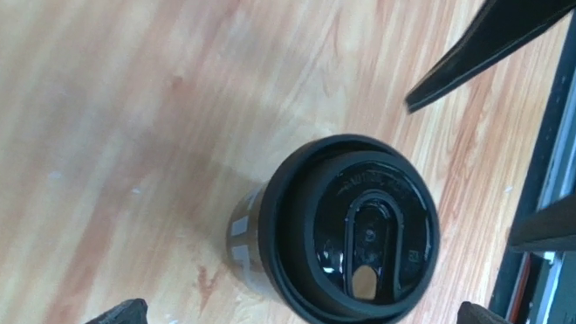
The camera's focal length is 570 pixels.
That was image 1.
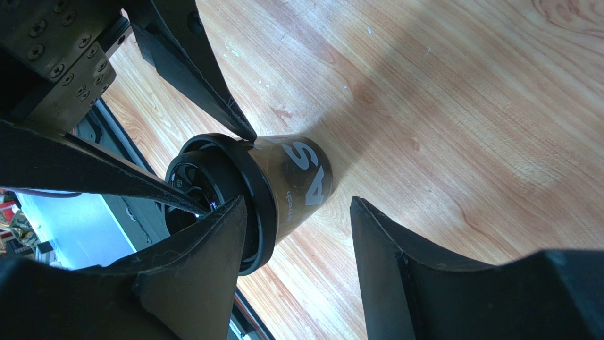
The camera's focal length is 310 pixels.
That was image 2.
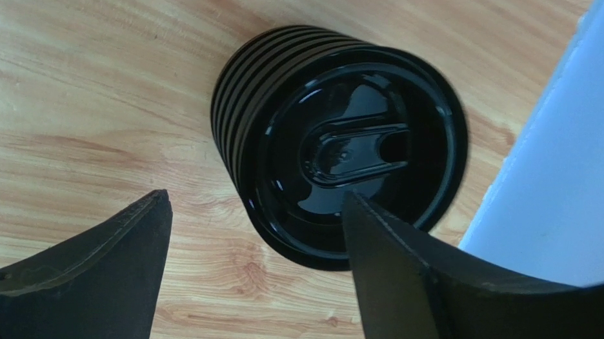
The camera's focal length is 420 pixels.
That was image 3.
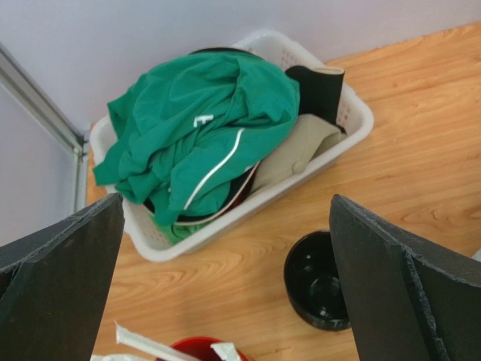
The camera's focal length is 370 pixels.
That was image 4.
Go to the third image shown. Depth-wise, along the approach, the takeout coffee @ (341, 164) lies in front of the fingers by 2.4 cm.
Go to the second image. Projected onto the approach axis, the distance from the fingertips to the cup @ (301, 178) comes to 3.8 cm.
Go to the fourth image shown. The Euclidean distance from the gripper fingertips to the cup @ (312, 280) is 33.1 cm.
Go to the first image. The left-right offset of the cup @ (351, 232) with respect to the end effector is 2.0 cm to the right.
